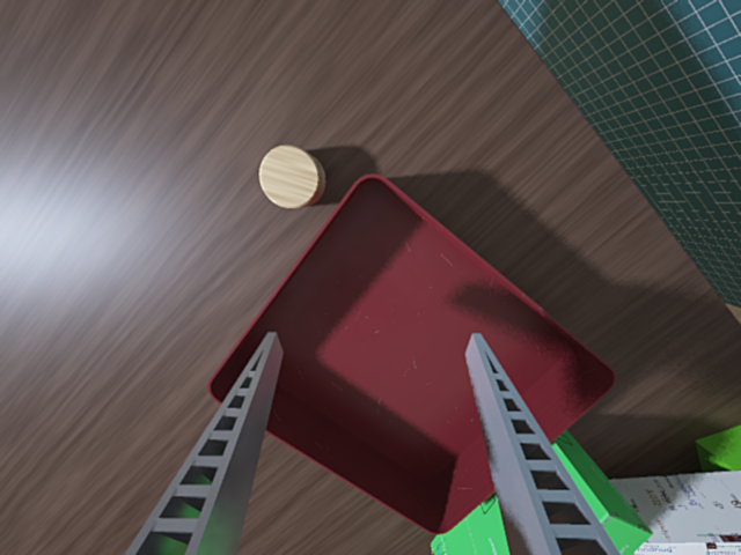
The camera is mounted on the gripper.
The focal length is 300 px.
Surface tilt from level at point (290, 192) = 0°
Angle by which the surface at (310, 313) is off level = 0°
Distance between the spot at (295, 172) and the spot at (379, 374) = 14.8 centimeters
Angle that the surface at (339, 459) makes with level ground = 90°
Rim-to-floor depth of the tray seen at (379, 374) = 4.1 centimeters
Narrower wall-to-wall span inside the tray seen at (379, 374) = 15.9 centimeters
